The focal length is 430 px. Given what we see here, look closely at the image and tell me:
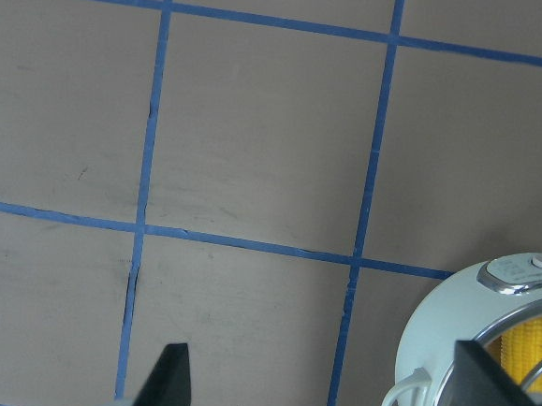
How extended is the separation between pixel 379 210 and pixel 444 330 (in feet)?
0.455

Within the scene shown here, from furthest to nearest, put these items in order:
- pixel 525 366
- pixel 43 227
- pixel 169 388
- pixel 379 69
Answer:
1. pixel 43 227
2. pixel 379 69
3. pixel 525 366
4. pixel 169 388

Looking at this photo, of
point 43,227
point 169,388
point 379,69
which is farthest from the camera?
point 43,227

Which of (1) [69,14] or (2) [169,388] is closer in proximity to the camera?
(2) [169,388]

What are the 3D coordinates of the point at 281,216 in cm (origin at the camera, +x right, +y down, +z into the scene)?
(1.1, 1.5, 46.9)

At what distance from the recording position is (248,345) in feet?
1.595

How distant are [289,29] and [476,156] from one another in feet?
0.778

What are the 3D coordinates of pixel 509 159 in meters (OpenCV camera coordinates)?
(0.252, -0.046, 0.447)

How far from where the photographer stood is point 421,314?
0.424m

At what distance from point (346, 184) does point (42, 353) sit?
0.391 m

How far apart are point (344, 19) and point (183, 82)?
0.594 feet

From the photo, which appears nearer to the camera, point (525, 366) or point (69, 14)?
point (525, 366)

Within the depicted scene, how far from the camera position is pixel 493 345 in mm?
408

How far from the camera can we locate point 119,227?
48.0 centimetres

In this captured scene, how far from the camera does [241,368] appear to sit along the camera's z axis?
0.490 meters

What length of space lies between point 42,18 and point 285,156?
11.62 inches

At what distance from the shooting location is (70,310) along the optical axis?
19.43 inches

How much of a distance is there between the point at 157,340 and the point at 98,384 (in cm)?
8.7

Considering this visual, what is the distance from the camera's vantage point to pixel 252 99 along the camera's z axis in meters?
0.457

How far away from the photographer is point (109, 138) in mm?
470

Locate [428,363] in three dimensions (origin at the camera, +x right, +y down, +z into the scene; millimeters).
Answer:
(137, 140, 376)

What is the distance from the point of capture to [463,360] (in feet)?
0.446

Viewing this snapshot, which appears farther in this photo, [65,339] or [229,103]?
[65,339]
